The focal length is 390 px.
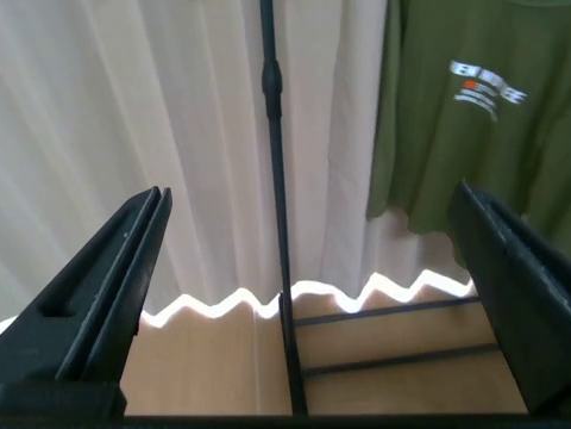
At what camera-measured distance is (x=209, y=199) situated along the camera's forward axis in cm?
98.3

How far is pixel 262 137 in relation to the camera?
859mm

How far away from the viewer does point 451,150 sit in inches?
29.88

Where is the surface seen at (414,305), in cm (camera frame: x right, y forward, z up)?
(39.1, 121.2, -27.8)

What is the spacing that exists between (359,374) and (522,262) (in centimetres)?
104.6

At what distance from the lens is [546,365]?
107 millimetres

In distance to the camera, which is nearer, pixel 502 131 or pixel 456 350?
pixel 502 131

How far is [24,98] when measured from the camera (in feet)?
2.51

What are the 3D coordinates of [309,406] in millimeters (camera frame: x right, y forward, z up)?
(59, 1009, -495)

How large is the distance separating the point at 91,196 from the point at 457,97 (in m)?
0.81

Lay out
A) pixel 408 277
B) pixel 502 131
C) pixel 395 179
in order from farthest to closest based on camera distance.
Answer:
pixel 408 277, pixel 395 179, pixel 502 131

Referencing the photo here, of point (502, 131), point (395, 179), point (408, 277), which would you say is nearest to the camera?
point (502, 131)

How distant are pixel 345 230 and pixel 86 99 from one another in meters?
0.68

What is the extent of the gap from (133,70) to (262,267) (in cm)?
61.6

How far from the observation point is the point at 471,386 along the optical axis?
3.361 feet

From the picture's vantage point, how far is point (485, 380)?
3.398ft

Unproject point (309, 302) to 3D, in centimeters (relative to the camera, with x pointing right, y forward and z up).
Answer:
(7.1, 125.3, -27.6)

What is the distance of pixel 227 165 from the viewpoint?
0.95 m

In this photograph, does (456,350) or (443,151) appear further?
(456,350)

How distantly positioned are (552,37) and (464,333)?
0.84 metres

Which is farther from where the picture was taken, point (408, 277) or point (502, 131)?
point (408, 277)

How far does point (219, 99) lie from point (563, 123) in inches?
24.27

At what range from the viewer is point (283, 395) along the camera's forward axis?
1.04m
